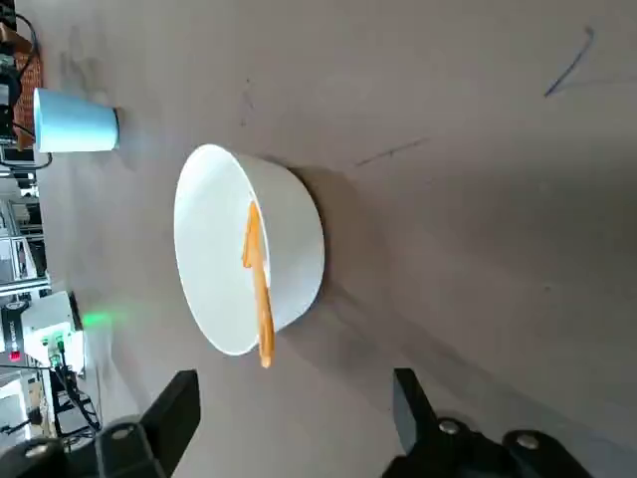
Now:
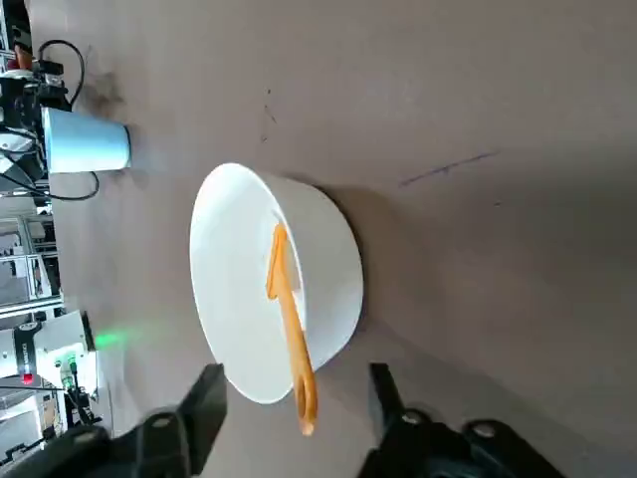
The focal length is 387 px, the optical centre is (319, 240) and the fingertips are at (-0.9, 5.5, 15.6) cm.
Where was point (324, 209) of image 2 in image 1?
[293, 188]
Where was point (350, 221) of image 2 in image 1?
[315, 198]
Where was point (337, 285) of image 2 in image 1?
[300, 252]
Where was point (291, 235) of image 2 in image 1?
[259, 209]
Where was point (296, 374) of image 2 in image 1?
[260, 323]
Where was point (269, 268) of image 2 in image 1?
[244, 242]
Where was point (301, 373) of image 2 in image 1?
[263, 321]
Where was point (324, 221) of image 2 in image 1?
[292, 198]
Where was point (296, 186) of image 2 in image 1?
[268, 166]
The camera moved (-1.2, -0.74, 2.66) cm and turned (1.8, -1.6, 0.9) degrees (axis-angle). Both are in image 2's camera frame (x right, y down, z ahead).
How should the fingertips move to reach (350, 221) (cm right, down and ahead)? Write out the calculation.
Same point in image 1: (315, 198)
Lens distortion: small
With the camera's turn undone = (315, 198) rotated by (-1.8, 1.6, -0.9) degrees = (325, 210)
Parallax in x = 325 - 350 = -25 px
Pixels from centre = 325 - 319 = 6 px
Depth = (focal length * move right - pixels from centre * move ahead) / parallax = (387 * (-1.2) - 6 * 2.66) / (-25) = (-464.4 - 15.96) / (-25) = -480.36 / (-25) = 19.2 cm
Right of the camera = (x - centre x) * depth / focal length = (350 - 319) * 19.2 / 387 = 1.5 cm
Down from the camera = (y - centre y) * depth / focal length = (221 - 240) * 19.2 / 387 = -0.9 cm
From the fingertips = (right, down, depth) - fingertips = (1.5, -0.9, 19.2) - (-0.9, 5.5, 15.6) = (2.4, -6.4, 3.6) cm
Is that point where the fingertips would close? no
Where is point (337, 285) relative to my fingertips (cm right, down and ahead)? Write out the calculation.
Same point in image 1: (300, 252)
Lens distortion: small
With the camera's turn undone = (300, 252) rotated by (-1.8, 1.6, -0.9) degrees = (311, 264)
Parallax in x = 311 - 337 = -26 px
Pixels from centre = 311 - 319 = -8 px
Depth = (focal length * move right - pixels from centre * move ahead) / parallax = (387 * (-1.2) - (-8) * 2.66) / (-26) = (-464.4 - (-21.28)) / (-26) = -443.12 / (-26) = 17.0 cm
Right of the camera = (x - centre x) * depth / focal length = (337 - 319) * 17.0 / 387 = 0.8 cm
Down from the camera = (y - centre y) * depth / focal length = (285 - 240) * 17.0 / 387 = 2.0 cm
From the fingertips = (right, down, depth) - fingertips = (0.8, 2.0, 17.0) - (-0.9, 5.5, 15.6) = (1.7, -3.5, 1.4) cm
Is that point where the fingertips would close? no
